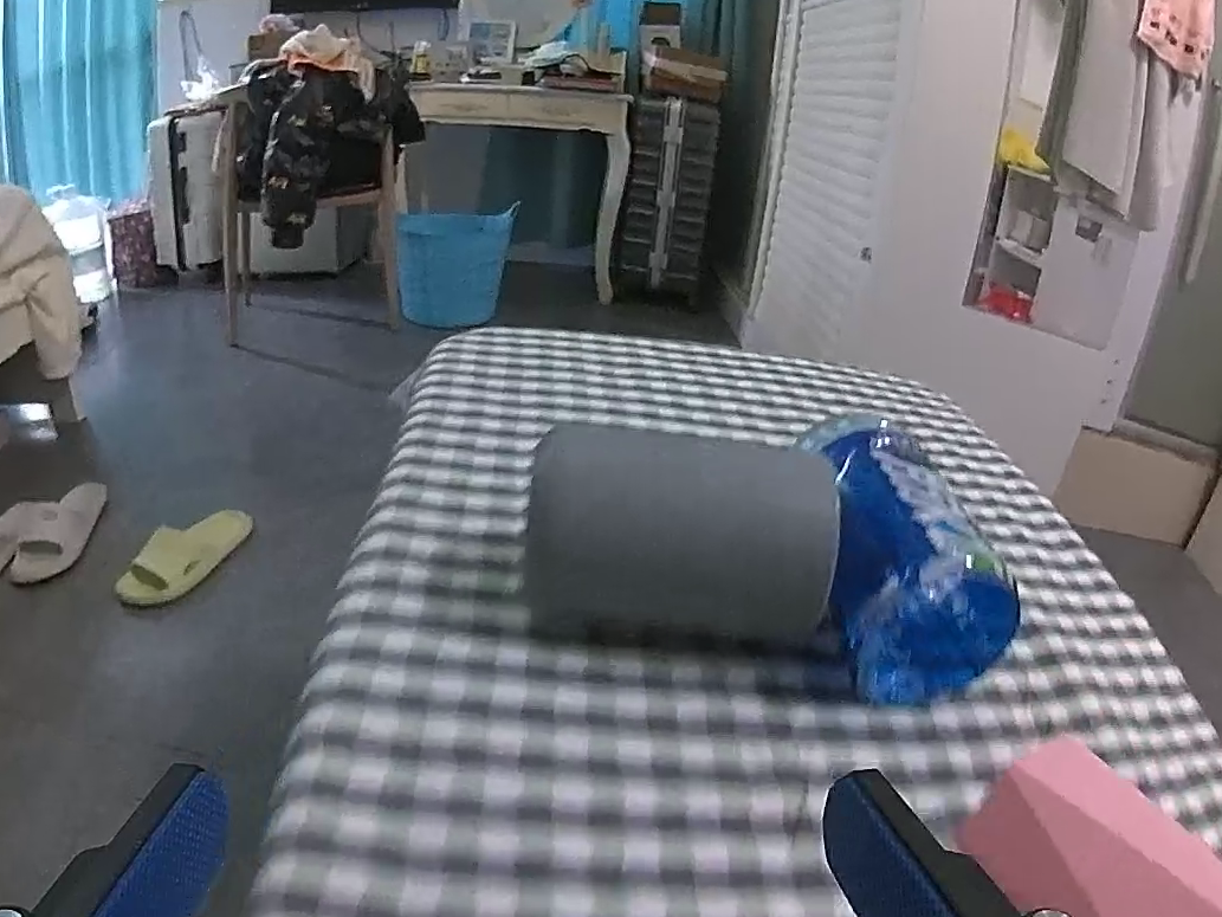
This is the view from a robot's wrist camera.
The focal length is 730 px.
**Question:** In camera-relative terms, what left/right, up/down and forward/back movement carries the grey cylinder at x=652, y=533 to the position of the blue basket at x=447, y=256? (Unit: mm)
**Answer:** left 249 mm, up 833 mm, forward 1615 mm

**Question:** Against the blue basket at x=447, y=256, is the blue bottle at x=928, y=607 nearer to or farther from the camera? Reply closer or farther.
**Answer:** closer

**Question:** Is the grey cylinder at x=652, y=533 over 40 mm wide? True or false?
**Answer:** true

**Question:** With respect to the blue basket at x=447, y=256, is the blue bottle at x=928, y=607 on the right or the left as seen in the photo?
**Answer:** right

